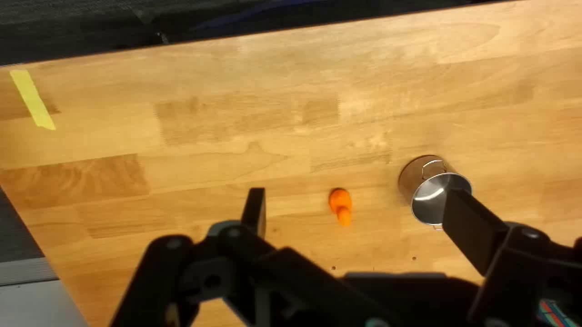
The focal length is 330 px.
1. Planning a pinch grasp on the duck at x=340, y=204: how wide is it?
3.8 cm
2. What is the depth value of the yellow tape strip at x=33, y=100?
47.3 cm
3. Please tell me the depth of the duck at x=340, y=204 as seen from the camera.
55.5 cm
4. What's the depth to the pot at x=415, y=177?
53.1 cm
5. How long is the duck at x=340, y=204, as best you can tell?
6.0 cm
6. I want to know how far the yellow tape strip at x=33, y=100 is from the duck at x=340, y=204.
48.1 cm
